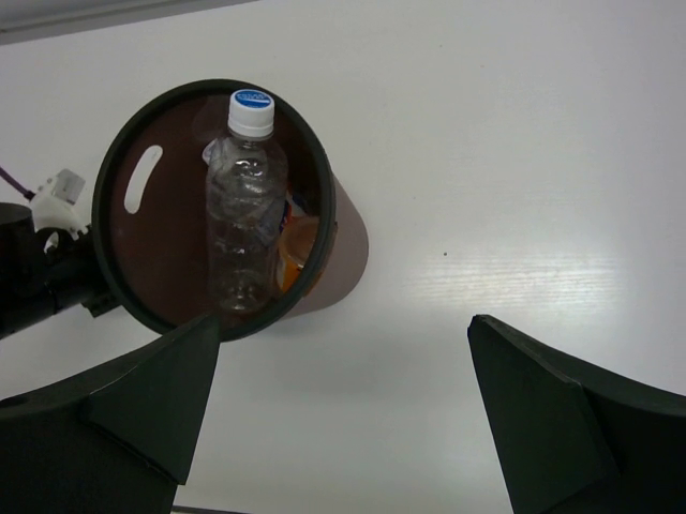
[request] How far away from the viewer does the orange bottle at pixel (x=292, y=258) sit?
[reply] Maybe 355 millimeters.
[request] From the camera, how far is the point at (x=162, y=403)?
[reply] About 104 millimeters from the camera.
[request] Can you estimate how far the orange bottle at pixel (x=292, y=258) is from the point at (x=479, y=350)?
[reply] I get 237 millimeters.
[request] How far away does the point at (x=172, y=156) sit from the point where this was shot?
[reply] The camera is 366 millimeters from the point at (x=172, y=156).
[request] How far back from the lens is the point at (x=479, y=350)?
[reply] I'd estimate 139 millimeters.
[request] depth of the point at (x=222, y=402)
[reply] Approximately 548 millimeters.
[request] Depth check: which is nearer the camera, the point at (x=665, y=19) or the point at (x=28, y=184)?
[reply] The point at (x=665, y=19) is the nearer one.
